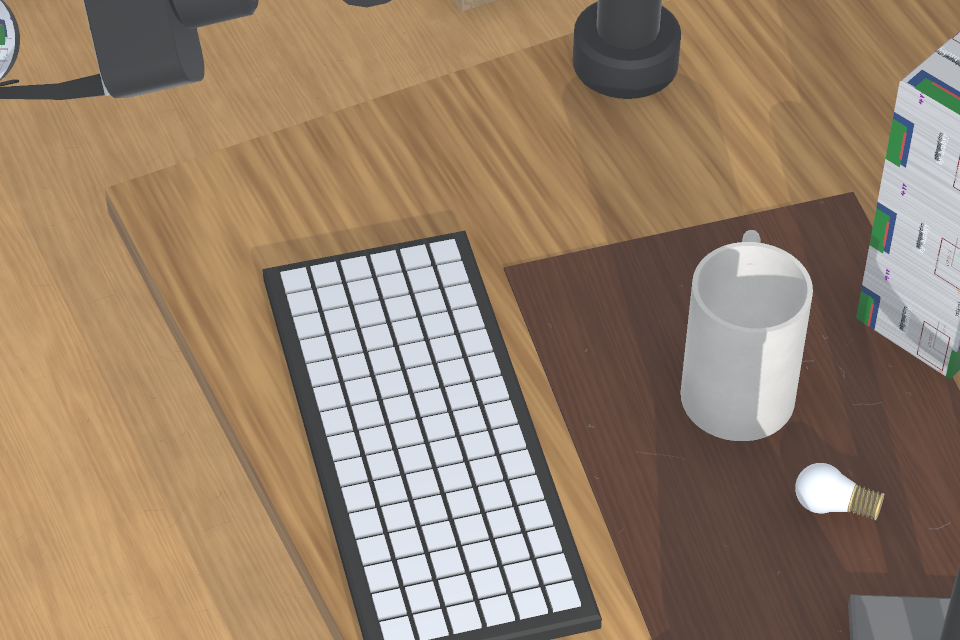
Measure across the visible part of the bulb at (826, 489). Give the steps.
True span ≈ 4.9 cm
Edges: (797, 480), (880, 508)
Apparent span = √((880 − 797)² + (508 − 480)²) = 88 px
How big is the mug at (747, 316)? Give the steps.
True span ≈ 11.9 cm
Edges: (727, 439), (759, 243)
Apparent span = √((759 − 727)² + (439 − 243)²) = 199 px
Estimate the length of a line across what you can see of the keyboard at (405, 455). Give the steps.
True span ≈ 13.1 cm
Edges: (319, 480), (532, 421)
Apparent span = √((532 − 319)² + (480 − 421)²) = 221 px
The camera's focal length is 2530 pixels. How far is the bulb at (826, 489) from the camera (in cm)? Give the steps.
Depth = focal length × true span ÷ apparent span = 2530 × 4.9 ÷ 88 = 140.9 cm
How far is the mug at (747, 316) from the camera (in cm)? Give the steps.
Depth = focal length × true span ÷ apparent span = 2530 × 11.9 ÷ 199 = 151.3 cm
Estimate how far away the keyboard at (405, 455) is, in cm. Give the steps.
Depth = focal length × true span ÷ apparent span = 2530 × 13.1 ÷ 221 = 150.0 cm
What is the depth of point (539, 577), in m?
1.42
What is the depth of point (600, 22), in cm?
166.7
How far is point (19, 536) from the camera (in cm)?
230.8
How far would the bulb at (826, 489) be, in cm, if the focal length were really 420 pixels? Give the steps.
Depth = focal length × true span ÷ apparent span = 420 × 4.9 ÷ 88 = 23.4 cm
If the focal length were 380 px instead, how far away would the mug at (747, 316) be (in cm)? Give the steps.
Depth = focal length × true span ÷ apparent span = 380 × 11.9 ÷ 199 = 22.7 cm
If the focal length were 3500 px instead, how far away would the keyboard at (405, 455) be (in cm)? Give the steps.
Depth = focal length × true span ÷ apparent span = 3500 × 13.1 ÷ 221 = 207.5 cm
